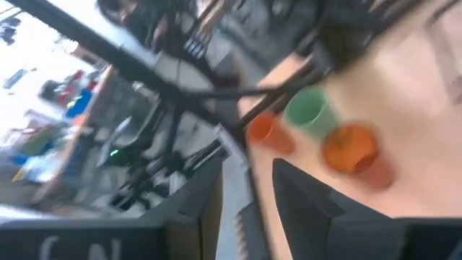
The gripper's remaining advance to be level with the green cup is 36.7 cm.
The side offset from the fingertips to the green cup works out to 14.9 cm to the right.
